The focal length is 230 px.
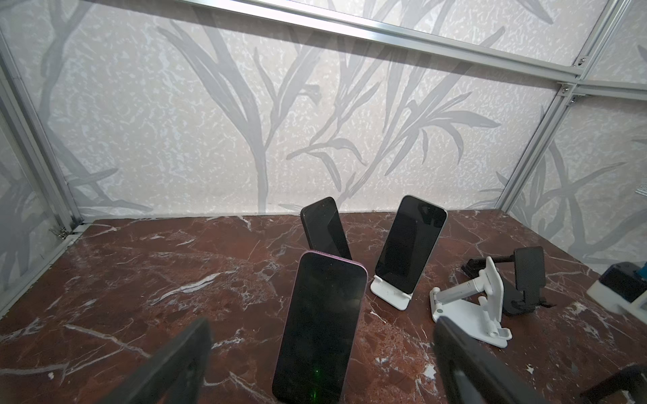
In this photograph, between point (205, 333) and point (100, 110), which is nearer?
point (205, 333)

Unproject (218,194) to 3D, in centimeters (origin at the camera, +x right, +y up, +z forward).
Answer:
(-24.7, 1.4, 54.3)

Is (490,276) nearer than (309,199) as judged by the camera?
Yes

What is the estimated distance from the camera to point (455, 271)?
0.481 metres

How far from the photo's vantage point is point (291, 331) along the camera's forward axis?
9.03 inches

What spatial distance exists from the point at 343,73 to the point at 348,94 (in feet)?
0.138

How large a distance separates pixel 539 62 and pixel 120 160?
3.178ft

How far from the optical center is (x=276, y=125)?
50.5cm

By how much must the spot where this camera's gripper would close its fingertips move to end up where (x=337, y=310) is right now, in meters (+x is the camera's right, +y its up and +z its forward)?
(0.015, -0.052, 0.130)

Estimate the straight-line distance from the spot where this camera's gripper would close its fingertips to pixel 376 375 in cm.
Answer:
26.6

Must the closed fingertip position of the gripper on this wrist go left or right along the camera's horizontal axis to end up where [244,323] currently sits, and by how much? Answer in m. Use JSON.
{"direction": "left", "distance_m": 0.113}

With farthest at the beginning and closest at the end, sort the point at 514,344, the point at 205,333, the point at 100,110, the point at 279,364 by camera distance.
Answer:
1. the point at 100,110
2. the point at 514,344
3. the point at 279,364
4. the point at 205,333

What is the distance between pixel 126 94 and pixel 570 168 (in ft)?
3.561

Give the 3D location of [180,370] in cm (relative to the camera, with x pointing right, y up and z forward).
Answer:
(-4.8, -5.4, 7.6)

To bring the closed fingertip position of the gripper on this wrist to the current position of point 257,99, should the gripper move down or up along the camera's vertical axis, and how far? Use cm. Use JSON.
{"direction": "up", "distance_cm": 24.8}

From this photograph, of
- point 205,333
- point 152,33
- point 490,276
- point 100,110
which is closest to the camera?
point 205,333

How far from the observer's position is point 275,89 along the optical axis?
1.545 ft

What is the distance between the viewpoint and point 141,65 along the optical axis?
1.304ft

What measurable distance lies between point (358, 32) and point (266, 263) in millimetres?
443

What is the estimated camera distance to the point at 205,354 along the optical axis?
0.091 meters

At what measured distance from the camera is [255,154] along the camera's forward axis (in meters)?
0.523

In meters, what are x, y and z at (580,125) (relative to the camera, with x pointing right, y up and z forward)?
(0.707, 0.193, 0.618)

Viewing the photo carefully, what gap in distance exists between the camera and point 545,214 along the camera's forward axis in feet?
2.278

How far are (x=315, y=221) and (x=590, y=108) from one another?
0.813 m

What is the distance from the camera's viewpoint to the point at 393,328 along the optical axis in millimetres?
354

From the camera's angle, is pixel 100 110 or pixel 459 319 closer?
pixel 459 319

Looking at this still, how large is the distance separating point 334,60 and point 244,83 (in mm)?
190
